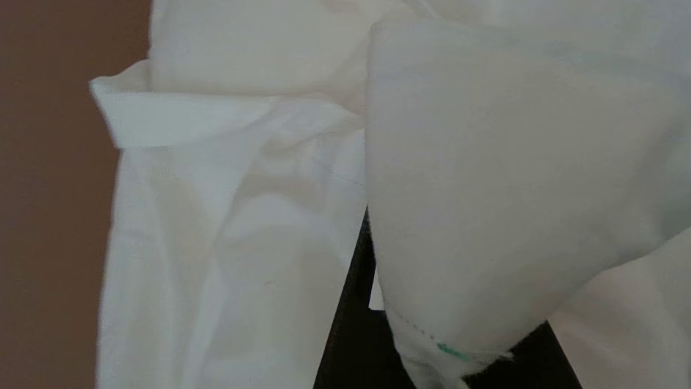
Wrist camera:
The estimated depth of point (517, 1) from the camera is 237 millimetres.
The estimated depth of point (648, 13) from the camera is 196 millimetres.
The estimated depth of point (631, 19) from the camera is 202 millimetres.
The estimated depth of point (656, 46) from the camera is 190 millimetres.
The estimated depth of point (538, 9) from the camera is 234 millimetres.
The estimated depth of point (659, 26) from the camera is 191 millimetres.
